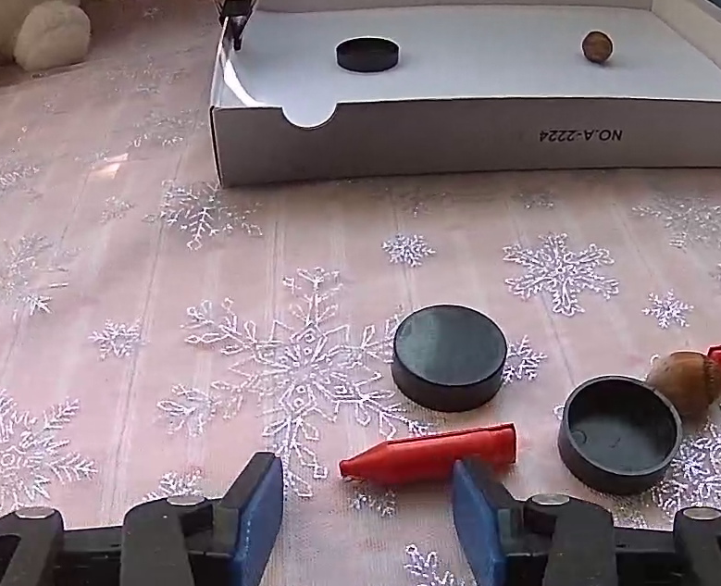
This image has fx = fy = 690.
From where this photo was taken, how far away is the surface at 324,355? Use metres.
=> About 0.209m
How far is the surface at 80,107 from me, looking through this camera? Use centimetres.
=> About 33.8cm
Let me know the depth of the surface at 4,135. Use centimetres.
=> About 32.1cm
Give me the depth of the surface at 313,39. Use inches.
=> About 15.5in
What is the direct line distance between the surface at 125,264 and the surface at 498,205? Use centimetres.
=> About 14.3cm
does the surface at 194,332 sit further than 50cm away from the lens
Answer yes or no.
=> No
